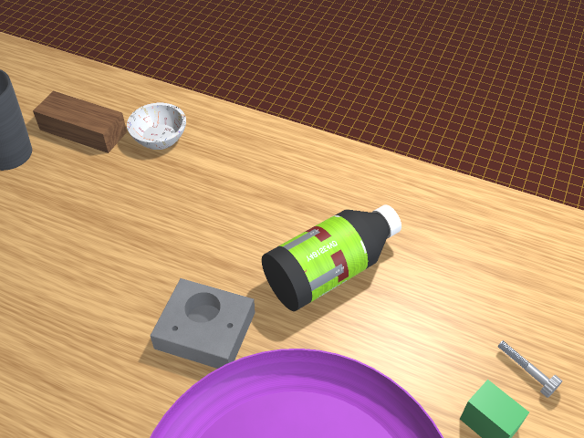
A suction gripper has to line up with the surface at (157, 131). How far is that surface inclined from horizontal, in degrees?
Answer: 0°.
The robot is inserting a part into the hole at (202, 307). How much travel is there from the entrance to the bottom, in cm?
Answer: 2cm.
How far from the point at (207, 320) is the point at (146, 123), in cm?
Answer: 27cm.
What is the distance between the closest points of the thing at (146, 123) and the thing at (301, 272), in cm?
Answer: 20cm.
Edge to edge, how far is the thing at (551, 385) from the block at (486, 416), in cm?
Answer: 4cm.
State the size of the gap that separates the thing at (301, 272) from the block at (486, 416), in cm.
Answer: 15cm.
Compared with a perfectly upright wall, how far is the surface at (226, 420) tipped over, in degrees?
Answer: 89°.
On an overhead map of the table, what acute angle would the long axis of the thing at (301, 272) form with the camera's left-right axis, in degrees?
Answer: 35°.
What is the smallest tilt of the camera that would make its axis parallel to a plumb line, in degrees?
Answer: 40°.
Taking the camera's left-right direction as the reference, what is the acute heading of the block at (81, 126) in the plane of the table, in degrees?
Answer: 24°.
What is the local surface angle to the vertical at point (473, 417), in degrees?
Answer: 0°.
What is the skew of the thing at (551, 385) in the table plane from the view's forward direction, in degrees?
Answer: 41°.
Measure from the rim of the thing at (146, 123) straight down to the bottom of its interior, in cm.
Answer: 2cm.
